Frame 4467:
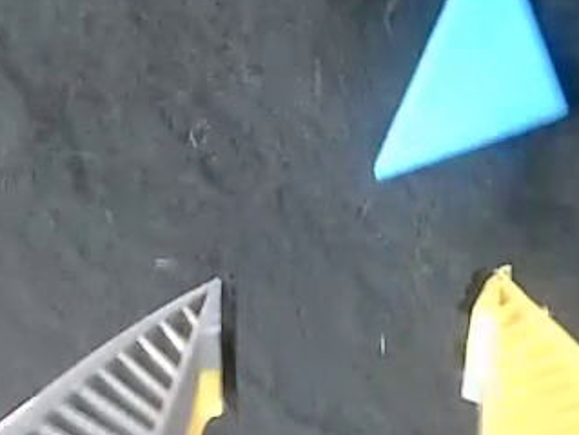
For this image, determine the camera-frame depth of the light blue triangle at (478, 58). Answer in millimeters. 146
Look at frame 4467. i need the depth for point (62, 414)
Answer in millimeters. 97
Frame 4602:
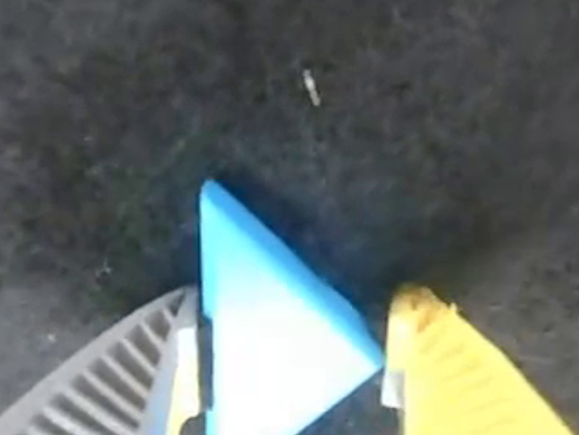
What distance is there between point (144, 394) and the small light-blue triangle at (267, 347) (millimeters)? 31
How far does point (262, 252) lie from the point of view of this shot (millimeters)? 123
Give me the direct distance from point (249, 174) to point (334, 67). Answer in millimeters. 21
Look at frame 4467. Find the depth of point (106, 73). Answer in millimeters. 181
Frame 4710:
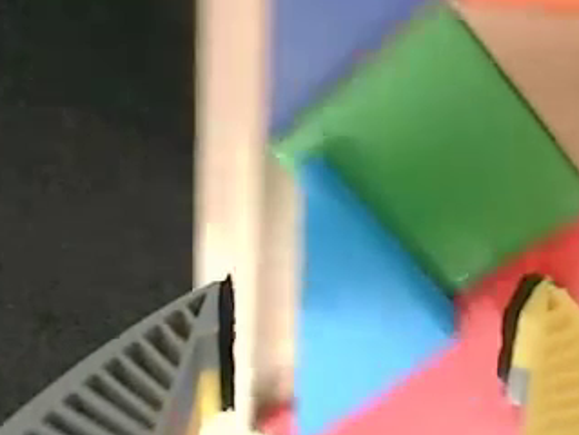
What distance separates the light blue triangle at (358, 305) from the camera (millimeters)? 142
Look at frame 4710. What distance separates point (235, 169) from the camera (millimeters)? 144
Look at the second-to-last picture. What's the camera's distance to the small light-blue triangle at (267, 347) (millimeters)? 129
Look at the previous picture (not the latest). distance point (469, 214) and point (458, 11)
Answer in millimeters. 32
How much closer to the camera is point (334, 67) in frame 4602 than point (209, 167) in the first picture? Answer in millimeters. 64
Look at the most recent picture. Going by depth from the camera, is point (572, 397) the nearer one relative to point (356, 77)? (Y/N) Y.
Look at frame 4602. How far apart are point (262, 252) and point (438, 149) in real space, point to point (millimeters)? 30
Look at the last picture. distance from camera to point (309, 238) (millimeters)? 140
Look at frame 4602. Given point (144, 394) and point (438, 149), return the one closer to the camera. point (144, 394)
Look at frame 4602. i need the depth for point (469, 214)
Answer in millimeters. 128
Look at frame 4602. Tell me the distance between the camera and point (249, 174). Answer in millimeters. 125
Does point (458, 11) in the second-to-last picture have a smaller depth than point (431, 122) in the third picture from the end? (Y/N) Y.
